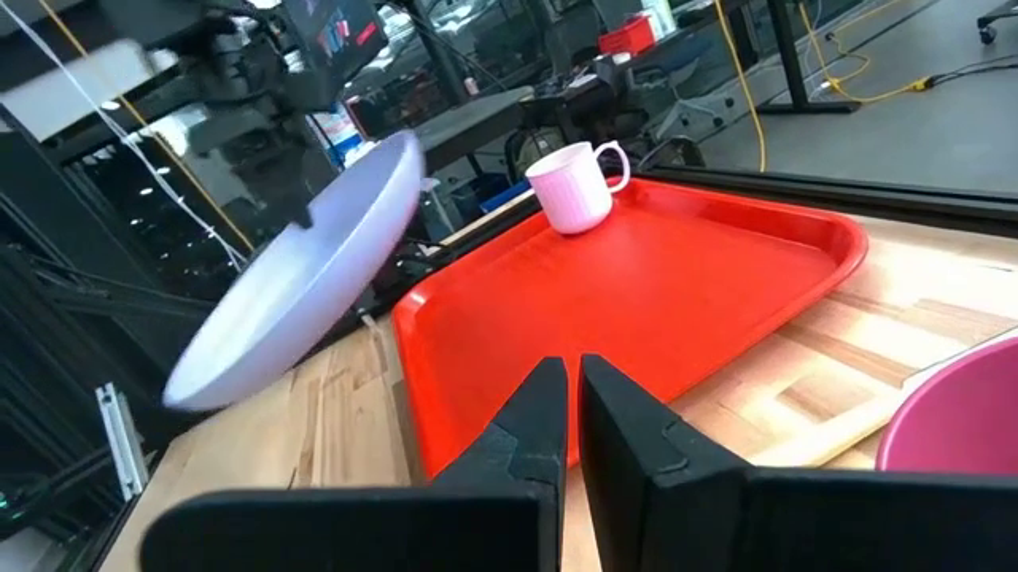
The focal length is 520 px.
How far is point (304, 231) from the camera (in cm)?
48.7
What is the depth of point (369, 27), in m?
1.07
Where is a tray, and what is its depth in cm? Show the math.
Location: (662, 291)
Endpoints: (406, 378), (847, 219)
Span in the image = √((847 − 406)² + (378 − 219)²) = 469 px
True span ≈ 39.1 cm
Distance from the camera = focal length × true span ÷ span in the image = 520 × 39.1 ÷ 469 = 43.4 cm
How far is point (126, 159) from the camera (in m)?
3.49
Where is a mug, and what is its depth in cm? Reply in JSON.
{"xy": [563, 175], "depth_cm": 61.8}
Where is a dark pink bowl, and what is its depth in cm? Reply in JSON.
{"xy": [951, 429], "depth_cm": 17.7}
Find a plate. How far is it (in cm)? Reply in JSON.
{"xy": [228, 375], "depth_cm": 29.6}
